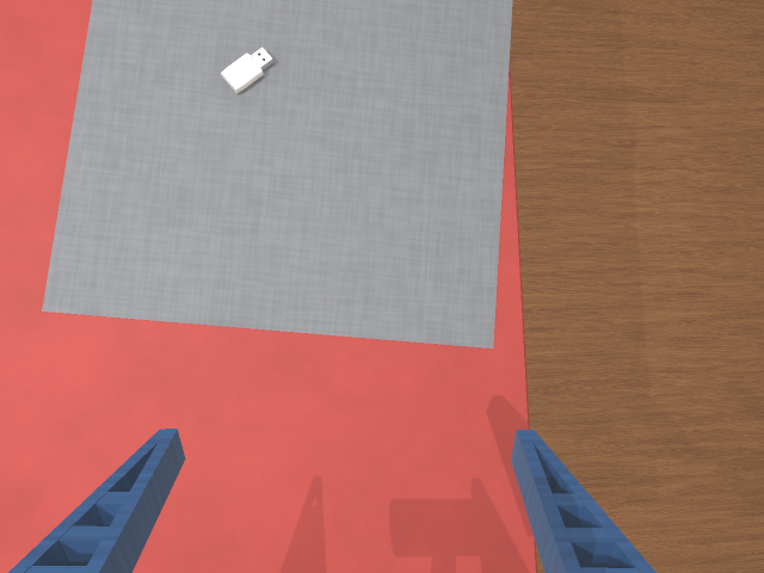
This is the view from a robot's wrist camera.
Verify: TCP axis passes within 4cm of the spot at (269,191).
no
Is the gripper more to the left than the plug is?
no
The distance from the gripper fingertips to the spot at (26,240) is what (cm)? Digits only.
31.3
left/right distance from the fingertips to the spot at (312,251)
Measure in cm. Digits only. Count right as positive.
-4.2
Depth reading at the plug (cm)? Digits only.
34.1
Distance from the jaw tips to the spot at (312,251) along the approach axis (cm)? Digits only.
21.9
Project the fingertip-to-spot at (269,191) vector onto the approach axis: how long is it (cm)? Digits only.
24.0
